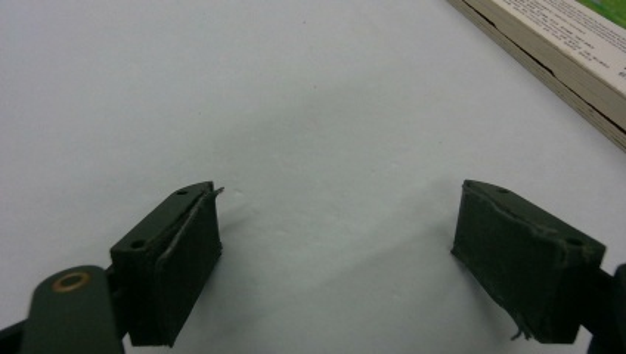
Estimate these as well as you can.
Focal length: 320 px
Which object has the greater depth, the point at (x=434, y=179) or the point at (x=117, y=27)?
the point at (x=117, y=27)
Which object has the greater depth, the point at (x=251, y=251) or the point at (x=254, y=98)?
the point at (x=254, y=98)
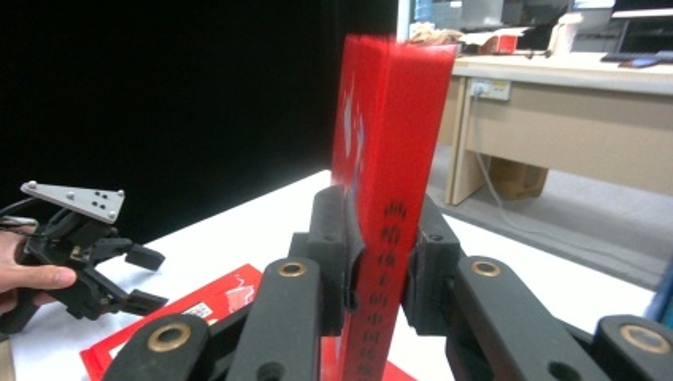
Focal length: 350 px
Which object has the greater depth, the point at (x=653, y=32) or the point at (x=78, y=167)?
the point at (x=653, y=32)
Which object has the greater depth, the point at (x=457, y=111) or the point at (x=453, y=299)?
the point at (x=457, y=111)
